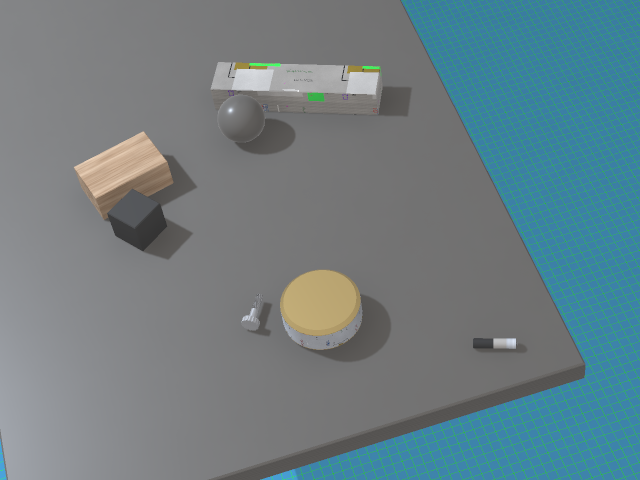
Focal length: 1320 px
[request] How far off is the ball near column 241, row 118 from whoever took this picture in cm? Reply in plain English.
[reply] The depth at the ball near column 241, row 118 is 153 centimeters.
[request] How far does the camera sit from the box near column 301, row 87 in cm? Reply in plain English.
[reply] Along the camera's viewing axis, the box near column 301, row 87 is 157 centimeters out.
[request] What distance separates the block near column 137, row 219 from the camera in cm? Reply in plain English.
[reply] The distance between the lens and the block near column 137, row 219 is 146 centimeters.
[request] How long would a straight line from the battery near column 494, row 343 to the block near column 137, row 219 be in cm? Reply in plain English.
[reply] As the crow flies, the battery near column 494, row 343 to the block near column 137, row 219 is 42 centimeters.
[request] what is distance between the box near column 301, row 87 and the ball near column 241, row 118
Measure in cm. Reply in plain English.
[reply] The distance separating the box near column 301, row 87 and the ball near column 241, row 118 is roughly 9 centimeters.
